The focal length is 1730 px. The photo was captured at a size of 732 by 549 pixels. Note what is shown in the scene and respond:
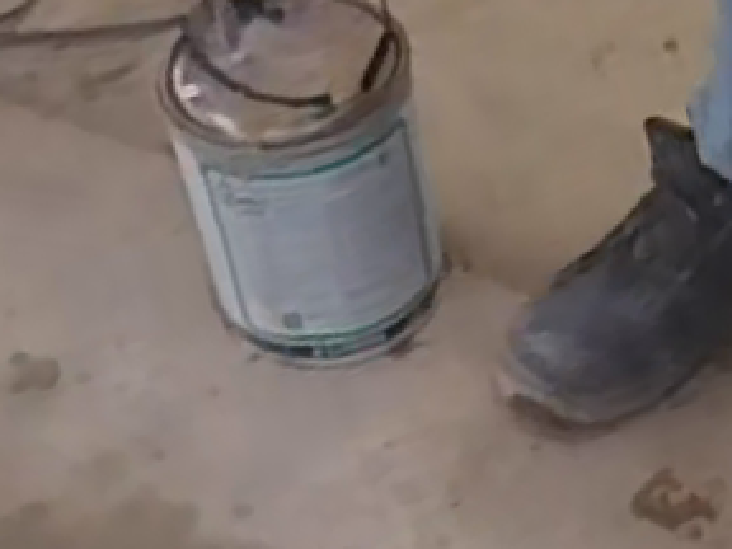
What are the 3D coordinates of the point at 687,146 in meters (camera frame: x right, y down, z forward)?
(0.206, -0.083, 1.099)

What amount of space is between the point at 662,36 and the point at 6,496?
2.078ft

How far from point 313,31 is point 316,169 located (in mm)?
95

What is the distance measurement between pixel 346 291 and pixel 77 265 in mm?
256

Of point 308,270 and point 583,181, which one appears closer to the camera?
point 308,270

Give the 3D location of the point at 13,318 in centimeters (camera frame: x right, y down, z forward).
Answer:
(-25.4, 3.3, 128.5)

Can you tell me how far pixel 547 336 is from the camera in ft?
3.668

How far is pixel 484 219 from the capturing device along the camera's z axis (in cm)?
131.3

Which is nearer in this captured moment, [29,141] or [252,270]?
[252,270]

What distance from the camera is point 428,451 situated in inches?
45.18

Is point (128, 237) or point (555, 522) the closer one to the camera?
point (555, 522)

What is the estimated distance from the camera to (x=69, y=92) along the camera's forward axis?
1.472 meters

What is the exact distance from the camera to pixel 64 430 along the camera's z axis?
1.207 meters

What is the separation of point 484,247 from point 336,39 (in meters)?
0.250

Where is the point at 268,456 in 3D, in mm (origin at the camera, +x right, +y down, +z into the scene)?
(-65, 122, 1166)

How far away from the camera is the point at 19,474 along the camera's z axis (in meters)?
1.187

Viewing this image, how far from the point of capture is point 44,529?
3.782ft

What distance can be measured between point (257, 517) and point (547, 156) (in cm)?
38.9

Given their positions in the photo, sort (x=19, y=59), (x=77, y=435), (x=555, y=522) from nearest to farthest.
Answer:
(x=555, y=522) → (x=77, y=435) → (x=19, y=59)

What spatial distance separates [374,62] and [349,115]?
0.045m

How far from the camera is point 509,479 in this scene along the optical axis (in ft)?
3.678

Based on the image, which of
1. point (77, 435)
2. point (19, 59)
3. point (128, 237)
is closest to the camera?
point (77, 435)

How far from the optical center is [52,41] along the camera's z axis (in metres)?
1.528
